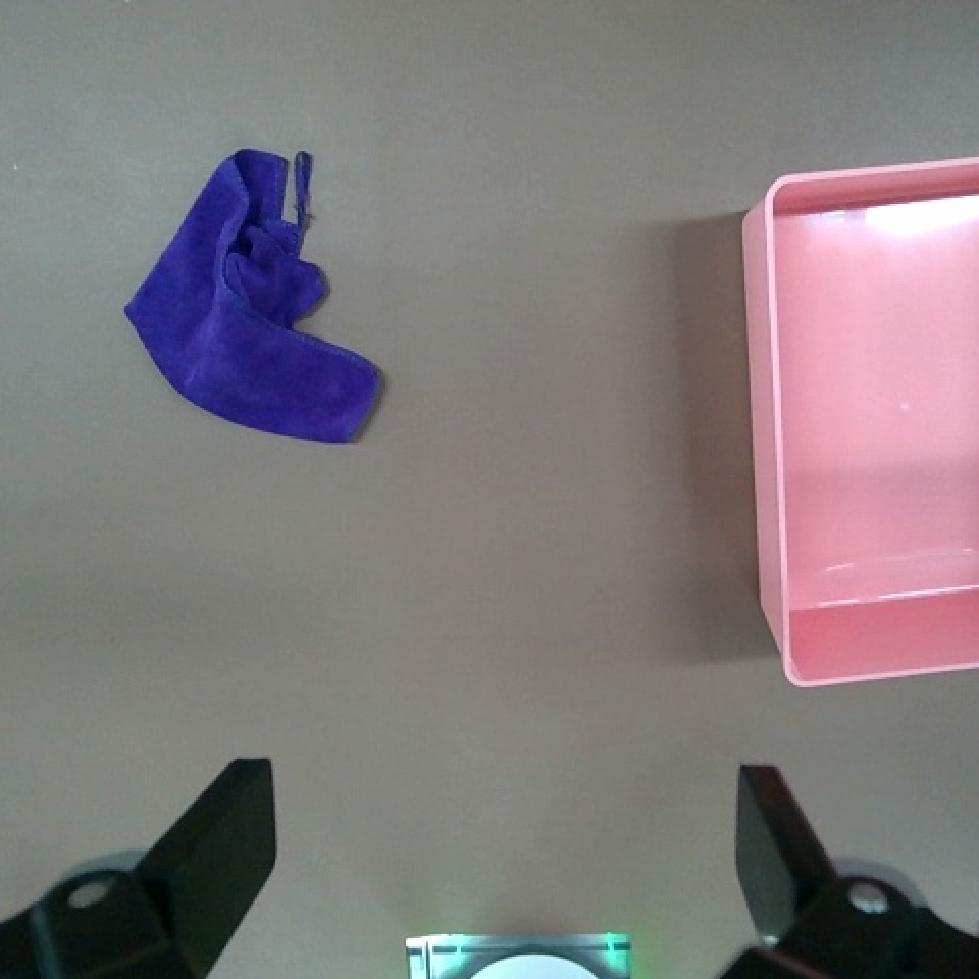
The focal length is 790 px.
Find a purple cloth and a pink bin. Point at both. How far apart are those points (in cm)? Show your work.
Purple cloth: pixel (227, 290), depth ≈ 51.0 cm
Pink bin: pixel (961, 317), depth ≈ 56.0 cm
Offset in the image plane ≈ 50.2 cm
Depth offset = 56.0 - 51.0 = 5.0 cm
Straight-line distance = √(offset in the image plane² + depth offset²) = √(50.2² + 5.0²) = 50.4 cm
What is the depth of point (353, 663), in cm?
62.1
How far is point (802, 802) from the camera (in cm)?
65.7
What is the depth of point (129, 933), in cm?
9.7
